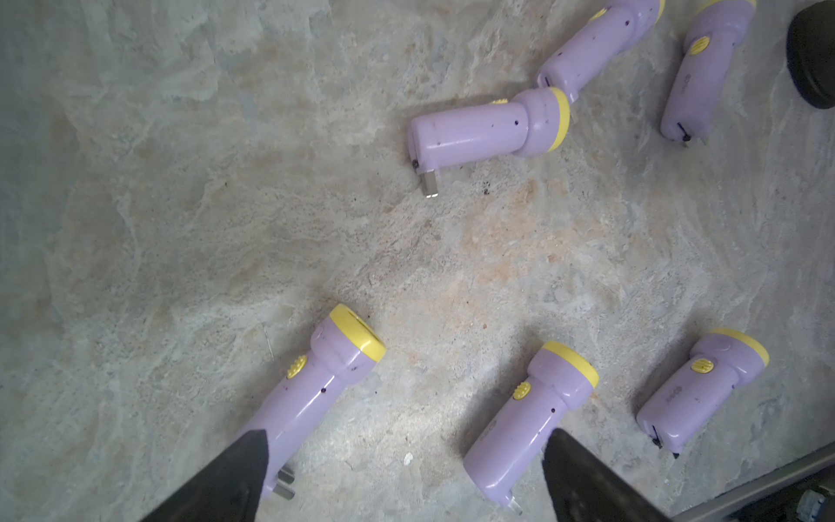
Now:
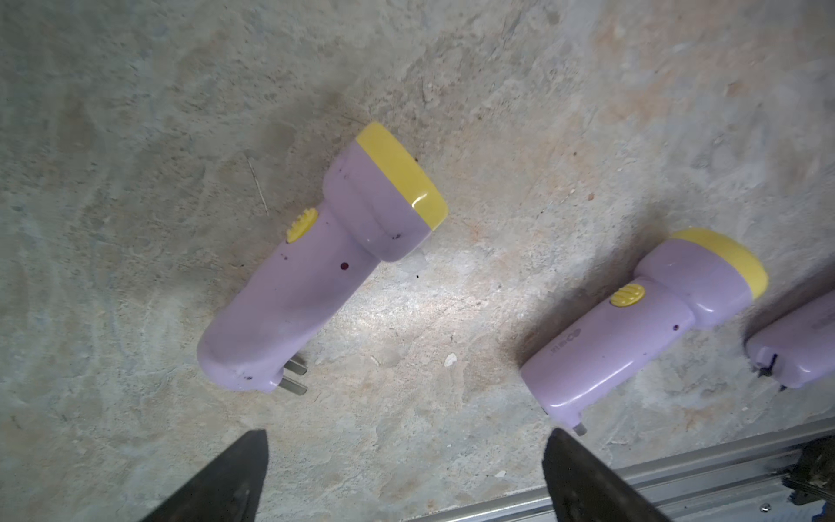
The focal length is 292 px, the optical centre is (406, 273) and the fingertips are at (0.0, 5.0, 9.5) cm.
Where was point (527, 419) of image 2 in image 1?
[482, 511]
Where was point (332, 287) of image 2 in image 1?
[314, 407]
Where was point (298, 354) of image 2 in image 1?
[286, 465]
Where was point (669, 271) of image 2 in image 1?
[541, 371]
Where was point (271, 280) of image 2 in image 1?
[275, 405]
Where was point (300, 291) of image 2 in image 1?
[294, 411]
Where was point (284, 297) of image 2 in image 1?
[283, 417]
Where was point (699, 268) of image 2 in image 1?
[555, 367]
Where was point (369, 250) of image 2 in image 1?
[339, 378]
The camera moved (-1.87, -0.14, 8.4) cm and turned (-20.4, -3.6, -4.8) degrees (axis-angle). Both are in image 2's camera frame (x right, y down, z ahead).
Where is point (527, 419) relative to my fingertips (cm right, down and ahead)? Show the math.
Same point in image 1: (482, 511)
Lens distortion: small
Corrected for the turn = (482, 511) rotated by (20.4, 3.6, 4.8) degrees = (473, 379)
Disparity in x = 473 - 527 = -54 px
Pixels from centre = 473 - 406 = 67 px
Depth = (focal length * move right - pixels from centre * move ahead) / disparity = (292 * (-1.87) - 67 * 8.4) / (-54) = (-546.04 - 562.8) / (-54) = -1108.84 / (-54) = 20.5 cm
Right of the camera ~ 8.6 cm
Down from the camera ~ 9.6 cm
Offset = (right, down, depth) - fingertips = (8.6, 9.6, 20.5) - (0.0, 5.0, 9.5) = (8.6, 4.6, 11.0) cm
Between the fingers? no
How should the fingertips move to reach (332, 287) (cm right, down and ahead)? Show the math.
Same point in image 1: (314, 407)
Lens distortion: small
Corrected for the turn = (314, 407) rotated by (20.4, 3.6, 4.8) degrees = (335, 287)
Disparity in x = 335 - 332 = 3 px, too small to triangulate
Depth ~ 11.9 cm
Right of the camera = (x - centre x) * depth / focal length = (332 - 406) * 11.9 / 292 = -3.0 cm
Down from the camera = (y - centre y) * depth / focal length = (287 - 273) * 11.9 / 292 = 0.6 cm
Offset = (right, down, depth) - fingertips = (-3.0, 0.6, 11.9) - (0.0, 5.0, 9.5) = (-3.0, -4.4, 2.4) cm
Between the fingers? no
